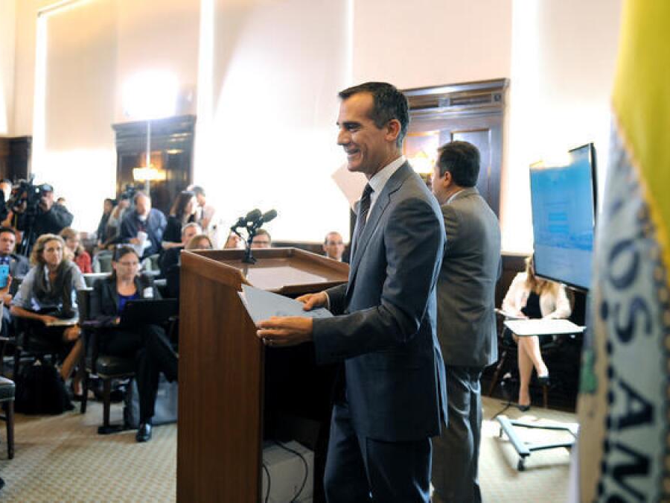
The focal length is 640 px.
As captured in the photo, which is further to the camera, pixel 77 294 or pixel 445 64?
pixel 445 64

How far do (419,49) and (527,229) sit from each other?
2.25 metres

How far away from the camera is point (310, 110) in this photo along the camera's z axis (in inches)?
324

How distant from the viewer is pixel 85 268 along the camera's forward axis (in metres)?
6.64

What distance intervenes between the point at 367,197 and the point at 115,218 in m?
7.25

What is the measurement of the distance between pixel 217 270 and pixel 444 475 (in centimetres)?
122

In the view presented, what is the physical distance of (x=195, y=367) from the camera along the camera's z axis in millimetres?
2364

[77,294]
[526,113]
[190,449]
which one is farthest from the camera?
[526,113]

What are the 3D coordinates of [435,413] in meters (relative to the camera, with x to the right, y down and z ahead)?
(0.26, 0.42, 1.65)

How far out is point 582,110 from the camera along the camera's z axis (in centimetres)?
594

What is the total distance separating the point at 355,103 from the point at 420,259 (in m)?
0.48

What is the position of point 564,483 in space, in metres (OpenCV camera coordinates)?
(1.28, 1.29, 3.58)

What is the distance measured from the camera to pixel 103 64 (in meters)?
11.2

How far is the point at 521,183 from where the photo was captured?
6.30 metres

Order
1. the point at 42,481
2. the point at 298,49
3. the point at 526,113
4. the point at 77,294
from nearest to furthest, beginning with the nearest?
the point at 42,481, the point at 77,294, the point at 526,113, the point at 298,49

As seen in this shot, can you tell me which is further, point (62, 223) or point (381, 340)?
point (62, 223)

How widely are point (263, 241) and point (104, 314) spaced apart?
4.91 feet

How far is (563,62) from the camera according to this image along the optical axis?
19.8ft

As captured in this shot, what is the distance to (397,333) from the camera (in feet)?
5.15

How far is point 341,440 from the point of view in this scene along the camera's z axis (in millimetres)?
1809

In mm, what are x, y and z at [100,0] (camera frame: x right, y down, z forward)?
(-4157, -4440, 11185)

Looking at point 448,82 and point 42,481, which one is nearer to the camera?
point 42,481

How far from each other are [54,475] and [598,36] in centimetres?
554
